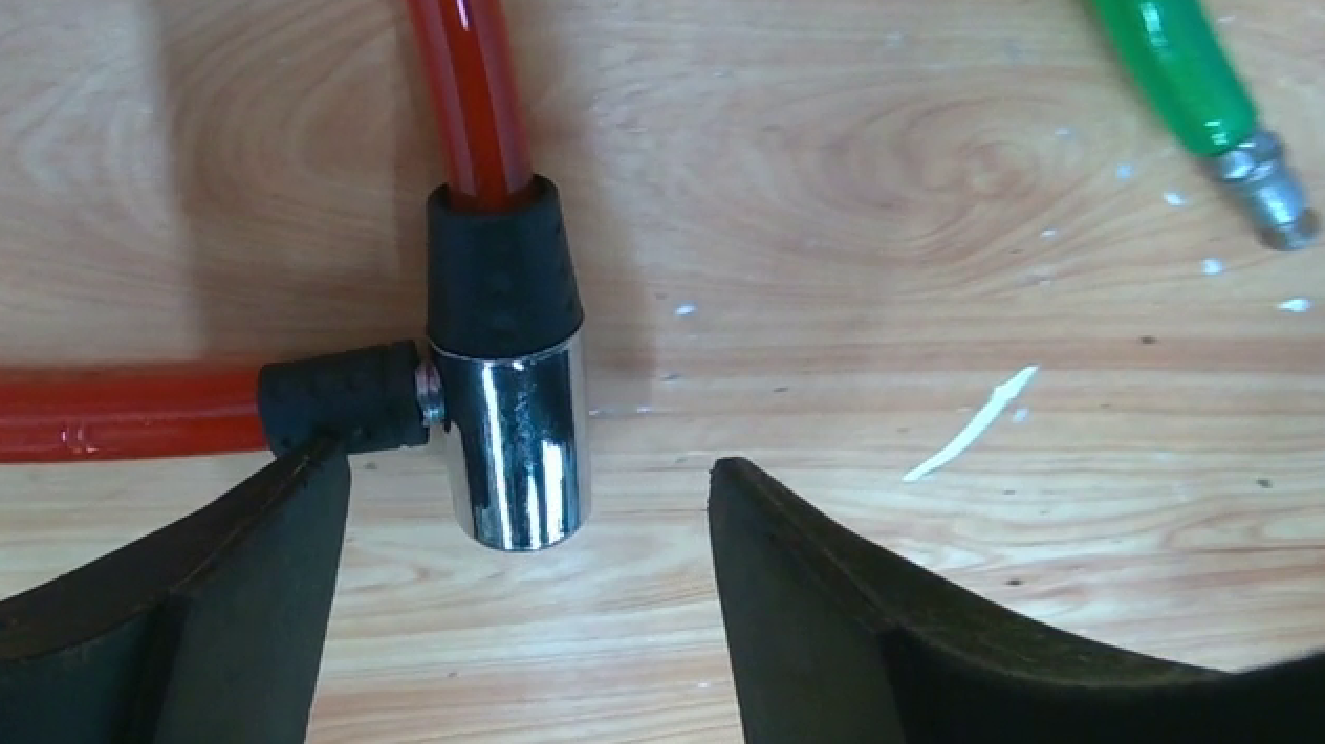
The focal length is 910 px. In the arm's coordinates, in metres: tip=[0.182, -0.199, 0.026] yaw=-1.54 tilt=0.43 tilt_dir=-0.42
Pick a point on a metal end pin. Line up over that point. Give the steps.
Metal end pin: pixel (1250, 166)
Spot straight below the gripper: (525, 471)
Error right in the image ≈ 0.127 m
Error up in the image ≈ 0.046 m
Image right, in the arm's axes = (cos(yaw), sin(yaw)) = (cos(-1.54), sin(-1.54)) = (0.031, -1.000)
Image up, in the arm's axes = (-sin(yaw), cos(yaw)) = (1.000, 0.031)
Move = error right × image right + error up × image up = 0.127 × (0.031, -1.000) + 0.046 × (1.000, 0.031) = (0.050, -0.126) m
Target = tip + move = (0.182, -0.199) + (0.050, -0.126) = (0.232, -0.325) m
Length of the move = √(0.050² + (-0.126)²) = 0.136 m
Already lined up (within 0.02 m)? 0.136 ≥ 0.02, so no
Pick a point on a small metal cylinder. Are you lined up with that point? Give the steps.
Small metal cylinder: pixel (516, 407)
Spot straight below the gripper: (525, 471)
Error right in the image ≈ -0.002 m
Error up in the image ≈ 0.014 m
Image right, in the arm's axes = (cos(yaw), sin(yaw)) = (cos(-1.54), sin(-1.54)) = (0.031, -1.000)
Image up, in the arm's axes = (-sin(yaw), cos(yaw)) = (1.000, 0.031)
Move = error right × image right + error up × image up = -0.002 × (0.031, -1.000) + 0.014 × (1.000, 0.031) = (0.014, 0.002) m
Target = tip + move = (0.182, -0.199) + (0.014, 0.002) = (0.196, -0.197) m
Length of the move = √(0.014² + 0.002²) = 0.014 m
Lined up (within 0.02 m)? 0.014 < 0.02, so yes
